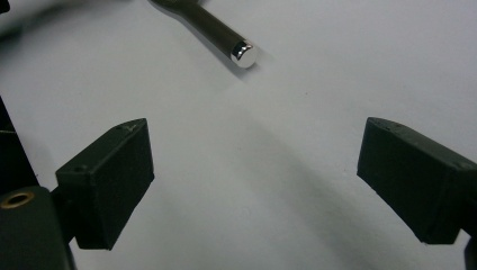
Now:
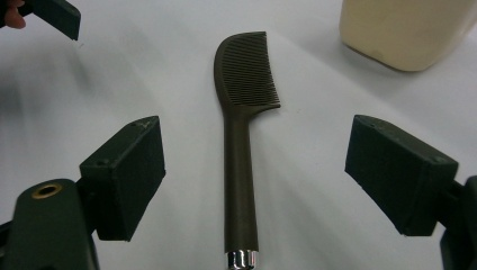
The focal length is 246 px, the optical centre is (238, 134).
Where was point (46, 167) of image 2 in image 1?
[51, 76]
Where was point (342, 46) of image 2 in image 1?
out of view
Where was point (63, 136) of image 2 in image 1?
[60, 55]
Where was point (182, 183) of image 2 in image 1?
[156, 58]
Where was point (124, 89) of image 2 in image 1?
[102, 14]
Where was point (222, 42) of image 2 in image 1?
out of view
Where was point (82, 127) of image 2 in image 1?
[74, 46]
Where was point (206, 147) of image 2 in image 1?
[171, 33]
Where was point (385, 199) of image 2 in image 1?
on the gripper
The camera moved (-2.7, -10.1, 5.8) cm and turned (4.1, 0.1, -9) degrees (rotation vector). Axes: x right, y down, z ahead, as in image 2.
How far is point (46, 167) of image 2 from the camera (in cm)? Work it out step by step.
Match in image 1: (51, 76)
Lens distortion: small
Without the rotation = (51, 76) rotated by (-4.1, -0.1, 9) degrees = (64, 66)
Disparity in y = 66 - 167 = -101 px
Pixels from centre = 66 - 134 = -68 px
Depth = (focal length * move down - pixels from centre * move ahead) / disparity = (246 * (-10.1) - (-68) * 5.8) / (-101) = (-2484.6 - (-394.4)) / (-101) = -2090.2 / (-101) = 20.7 cm
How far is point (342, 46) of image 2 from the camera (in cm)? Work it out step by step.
Match in image 1: out of view, so can't triangulate
Depth ~ 22.3 cm
